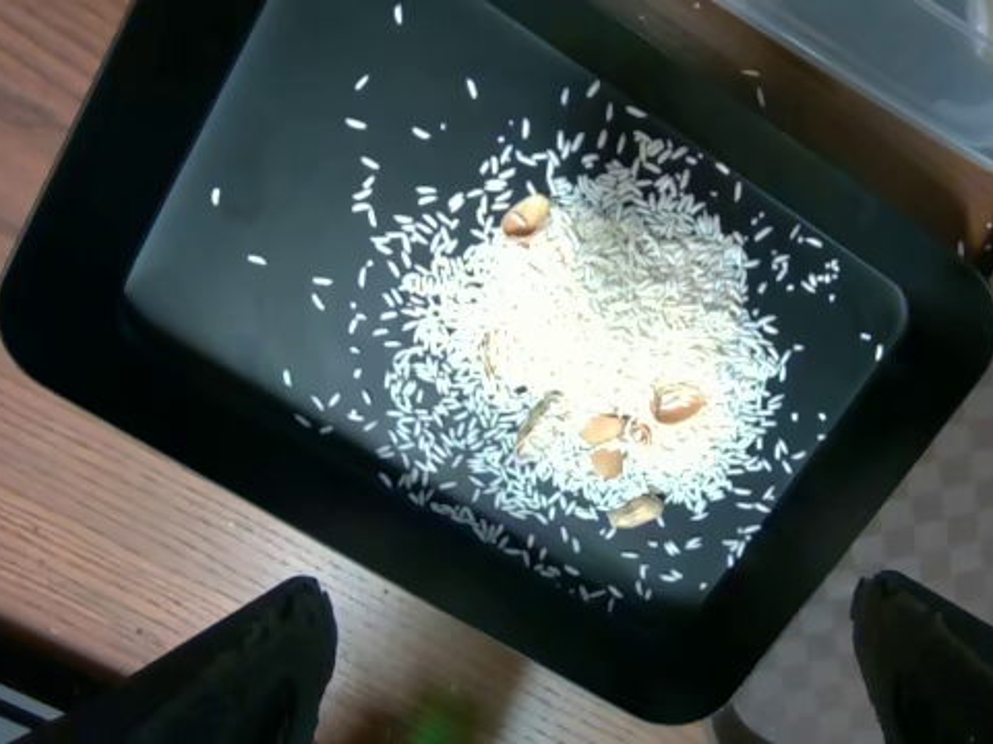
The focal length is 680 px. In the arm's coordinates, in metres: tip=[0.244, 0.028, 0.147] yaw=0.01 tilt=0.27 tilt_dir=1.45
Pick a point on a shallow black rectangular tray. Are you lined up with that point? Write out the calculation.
Shallow black rectangular tray: at (143, 352)
Where the gripper would land: (571, 389)
Error right in the image ≈ -0.156 m
Error up in the image ≈ 0.013 m
Image right, in the arm's axes = (cos(yaw), sin(yaw)) = (cos(0.01), sin(0.01)) = (1.000, 0.010)
Image up, in the arm's axes = (-sin(yaw), cos(yaw)) = (-0.010, 1.000)
Move = error right × image right + error up × image up = -0.156 × (1.000, 0.010) + 0.013 × (-0.010, 1.000) = (-0.156, 0.011) m
Goal = tip + move = (0.244, 0.028) + (-0.156, 0.011) = (0.088, 0.039) m
Distance to move = √((-0.156)² + 0.011²) = 0.156 m
Lined up (within 0.02 m)? 0.156 ≥ 0.02, so no
